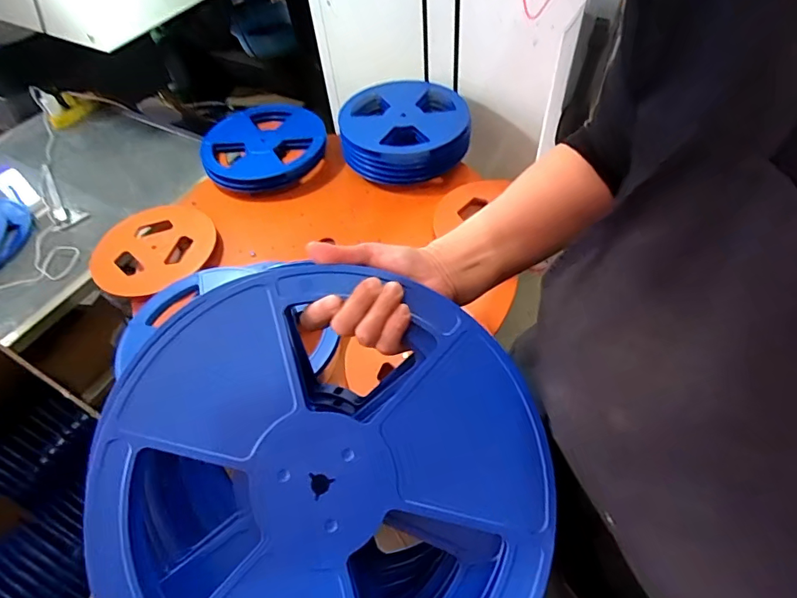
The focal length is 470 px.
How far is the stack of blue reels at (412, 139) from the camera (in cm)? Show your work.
Opposite edges: (338, 132), (471, 132)
True span ≈ 34.9 cm
Span in pixels = 471 - 338 = 133 px
Depth = focal length * true span / span in pixels = 470 * 34.9 / 133 = 123.3 cm
